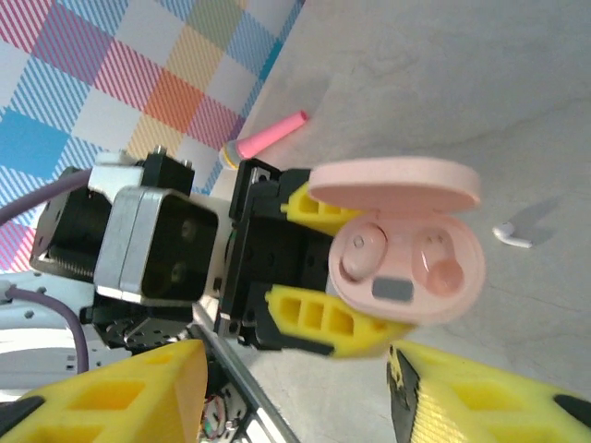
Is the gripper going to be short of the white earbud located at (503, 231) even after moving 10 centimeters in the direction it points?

Yes

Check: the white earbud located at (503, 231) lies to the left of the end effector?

No

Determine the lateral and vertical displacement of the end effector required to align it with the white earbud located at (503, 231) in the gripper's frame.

Right by 18.5 centimeters, down by 7.5 centimeters

